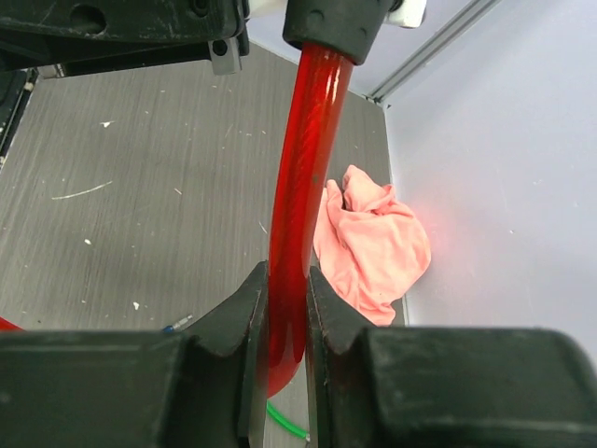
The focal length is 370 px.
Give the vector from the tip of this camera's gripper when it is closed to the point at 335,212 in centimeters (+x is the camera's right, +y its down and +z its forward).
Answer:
(8.0, -4.7, 53.5)

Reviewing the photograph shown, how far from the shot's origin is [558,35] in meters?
0.627

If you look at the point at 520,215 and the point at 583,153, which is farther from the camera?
the point at 520,215

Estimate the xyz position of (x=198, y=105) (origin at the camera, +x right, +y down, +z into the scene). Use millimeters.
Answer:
(-172, -222, 658)

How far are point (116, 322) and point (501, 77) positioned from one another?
2.596 feet

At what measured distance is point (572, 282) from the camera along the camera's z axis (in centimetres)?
53.3

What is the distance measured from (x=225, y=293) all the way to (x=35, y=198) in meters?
0.285

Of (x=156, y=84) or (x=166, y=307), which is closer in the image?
(x=166, y=307)

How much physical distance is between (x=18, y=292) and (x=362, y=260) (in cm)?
50.6

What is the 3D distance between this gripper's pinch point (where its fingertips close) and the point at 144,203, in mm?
458

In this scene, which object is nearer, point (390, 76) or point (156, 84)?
point (156, 84)

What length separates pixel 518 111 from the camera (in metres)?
0.660

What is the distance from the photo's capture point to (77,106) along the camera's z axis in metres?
0.543

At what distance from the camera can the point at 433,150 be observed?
0.809 meters

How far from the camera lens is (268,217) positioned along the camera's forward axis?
0.655 meters

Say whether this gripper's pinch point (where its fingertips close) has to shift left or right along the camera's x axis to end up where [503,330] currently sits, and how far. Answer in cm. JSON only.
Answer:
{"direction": "right", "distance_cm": 2.2}

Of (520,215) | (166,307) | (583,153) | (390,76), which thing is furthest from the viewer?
(390,76)

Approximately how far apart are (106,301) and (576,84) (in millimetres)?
782

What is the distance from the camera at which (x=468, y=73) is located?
2.530ft

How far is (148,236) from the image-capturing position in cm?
53.2

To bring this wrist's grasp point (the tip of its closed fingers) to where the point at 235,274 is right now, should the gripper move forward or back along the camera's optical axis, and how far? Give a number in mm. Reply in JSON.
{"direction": "forward", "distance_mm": 434}

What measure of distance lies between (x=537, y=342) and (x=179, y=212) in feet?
1.880

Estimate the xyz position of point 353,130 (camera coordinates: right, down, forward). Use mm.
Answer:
(142, -233, 870)

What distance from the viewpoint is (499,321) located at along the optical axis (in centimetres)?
61.0

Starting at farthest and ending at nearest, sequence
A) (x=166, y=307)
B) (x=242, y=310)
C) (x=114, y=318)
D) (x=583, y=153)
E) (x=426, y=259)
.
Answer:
(x=426, y=259) → (x=583, y=153) → (x=166, y=307) → (x=114, y=318) → (x=242, y=310)

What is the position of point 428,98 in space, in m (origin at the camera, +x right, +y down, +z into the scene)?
(0.317, -0.304, 0.855)

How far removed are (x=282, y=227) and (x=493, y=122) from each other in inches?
29.06
